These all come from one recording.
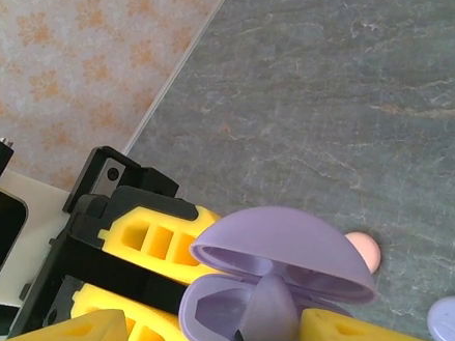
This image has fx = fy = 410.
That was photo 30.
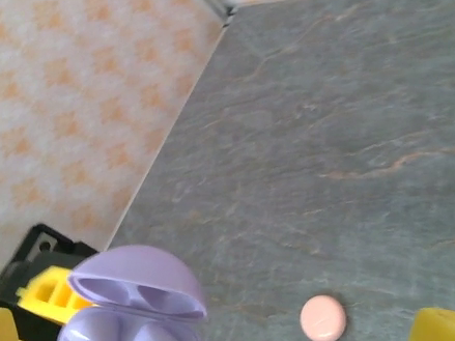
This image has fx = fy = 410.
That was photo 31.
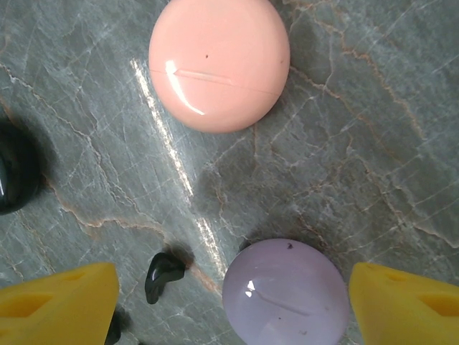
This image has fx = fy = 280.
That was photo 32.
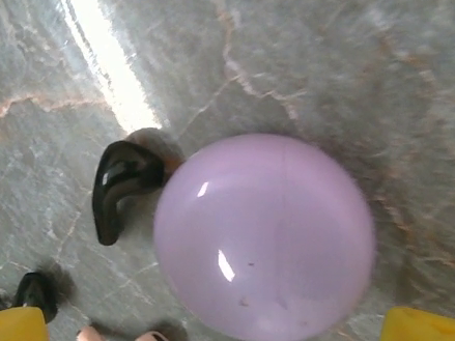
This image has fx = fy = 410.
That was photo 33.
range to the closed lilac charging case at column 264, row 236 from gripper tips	1.0 inches
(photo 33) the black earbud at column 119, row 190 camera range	3.9 inches
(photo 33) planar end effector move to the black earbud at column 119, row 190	left: 0.9 inches / up: 1.0 inches
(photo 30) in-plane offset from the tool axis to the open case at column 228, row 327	right: 0.2 inches / down: 0.5 inches
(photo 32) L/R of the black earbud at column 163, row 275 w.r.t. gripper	left
